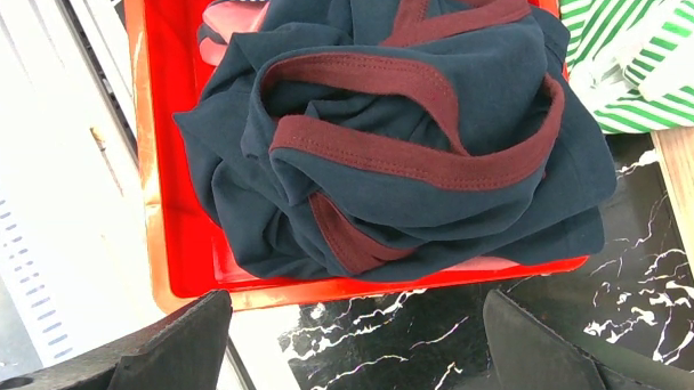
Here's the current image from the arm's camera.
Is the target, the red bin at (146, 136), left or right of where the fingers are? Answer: Left, I think.
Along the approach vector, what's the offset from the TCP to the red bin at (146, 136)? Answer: About 161 mm, forward only.
